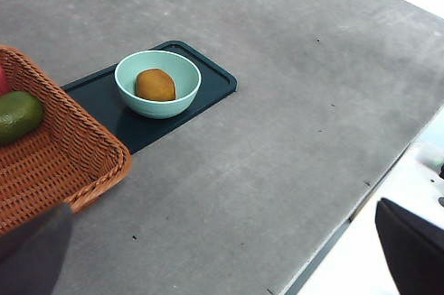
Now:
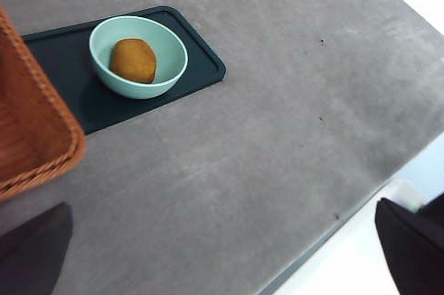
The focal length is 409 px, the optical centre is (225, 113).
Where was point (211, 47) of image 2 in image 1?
[219, 65]
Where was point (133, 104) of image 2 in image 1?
[162, 124]
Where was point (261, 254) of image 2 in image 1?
[305, 227]
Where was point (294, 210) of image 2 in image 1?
[326, 185]
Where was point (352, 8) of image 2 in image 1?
[339, 8]
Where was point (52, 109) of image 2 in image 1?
[97, 134]
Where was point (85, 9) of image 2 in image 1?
[104, 57]
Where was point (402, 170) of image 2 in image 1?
[421, 134]
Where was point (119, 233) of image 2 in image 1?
[175, 229]
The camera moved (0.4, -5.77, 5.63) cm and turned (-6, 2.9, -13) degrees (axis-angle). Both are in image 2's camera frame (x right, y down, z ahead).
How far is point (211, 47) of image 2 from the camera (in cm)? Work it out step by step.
In image 1: (219, 65)
Lens distortion: small
With the camera's turn undone = (219, 65) rotated by (6, -2.9, 13) degrees = (214, 19)
Shift in y = 19 - 47 = -28 px
Pixels from centre = 19 - 113 = -94 px
Depth = (focal length · move down - pixels from centre · move ahead) / shift = (409 · (-5.77) - (-94) · 5.63) / (-28) = (-2359.93 - (-529.22)) / (-28) = -1830.71 / (-28) = 65.4 cm
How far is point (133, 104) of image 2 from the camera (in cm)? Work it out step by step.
In image 1: (162, 124)
Lens distortion: small
With the camera's turn undone = (162, 124) rotated by (6, -2.9, 13) degrees = (144, 64)
Shift in y = 64 - 104 = -40 px
Pixels from centre = 64 - 113 = -49 px
Depth = (focal length · move down - pixels from centre · move ahead) / shift = (409 · (-5.77) - (-49) · 5.63) / (-40) = (-2359.93 - (-275.87)) / (-40) = -2084.06 / (-40) = 52.1 cm
